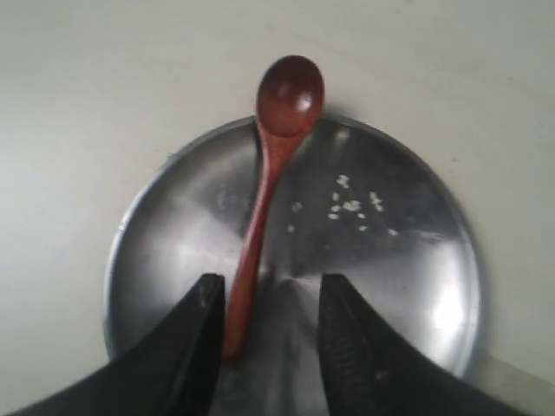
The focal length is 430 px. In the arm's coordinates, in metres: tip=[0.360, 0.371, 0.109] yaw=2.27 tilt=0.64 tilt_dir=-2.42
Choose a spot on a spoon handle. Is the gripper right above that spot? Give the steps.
Spoon handle: pixel (241, 296)
Going straight down, the gripper lands at: (273, 310)
Error right in the picture ≈ -0.017 m
Error up in the picture ≈ 0.006 m
Picture right, in the arm's axes = (cos(yaw), sin(yaw)) = (cos(2.27), sin(2.27)) = (-0.644, 0.765)
Picture up, in the arm's axes = (-sin(yaw), cos(yaw)) = (-0.765, -0.644)
Move = error right × picture right + error up × picture up = -0.017 × (-0.644, 0.765) + 0.006 × (-0.765, -0.644) = (0.006, -0.017) m
Target = tip + move = (0.360, 0.371) + (0.006, -0.017) = (0.366, 0.354) m
Distance to move = √(0.006² + (-0.017)²) = 0.018 m
Lined up (within 0.02 m)? 0.018 < 0.02, so yes
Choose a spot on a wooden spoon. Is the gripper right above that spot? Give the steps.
Wooden spoon: pixel (290, 100)
Going straight down, the gripper lands at: (273, 310)
Error right in the picture ≈ 0.007 m
Error up in the picture ≈ 0.117 m
Picture right, in the arm's axes = (cos(yaw), sin(yaw)) = (cos(2.27), sin(2.27)) = (-0.644, 0.765)
Picture up, in the arm's axes = (-sin(yaw), cos(yaw)) = (-0.765, -0.644)
Move = error right × picture right + error up × picture up = 0.007 × (-0.644, 0.765) + 0.117 × (-0.765, -0.644) = (-0.094, -0.070) m
Target = tip + move = (0.360, 0.371) + (-0.094, -0.070) = (0.266, 0.301) m
Distance to move = √((-0.094)² + (-0.070)²) = 0.117 m
Lined up (within 0.02 m)? 0.117 ≥ 0.02, so no
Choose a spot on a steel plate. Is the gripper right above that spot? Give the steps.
Steel plate: pixel (361, 210)
Going straight down, the gripper lands at: (273, 310)
Error right in the picture ≈ 0.051 m
Error up in the picture ≈ 0.059 m
Picture right, in the arm's axes = (cos(yaw), sin(yaw)) = (cos(2.27), sin(2.27)) = (-0.644, 0.765)
Picture up, in the arm's axes = (-sin(yaw), cos(yaw)) = (-0.765, -0.644)
Move = error right × picture right + error up × picture up = 0.051 × (-0.644, 0.765) + 0.059 × (-0.765, -0.644) = (-0.078, 0.001) m
Target = tip + move = (0.360, 0.371) + (-0.078, 0.001) = (0.282, 0.372) m
Distance to move = √((-0.078)² + 0.001²) = 0.078 m
Lined up (within 0.02 m)? 0.078 ≥ 0.02, so no
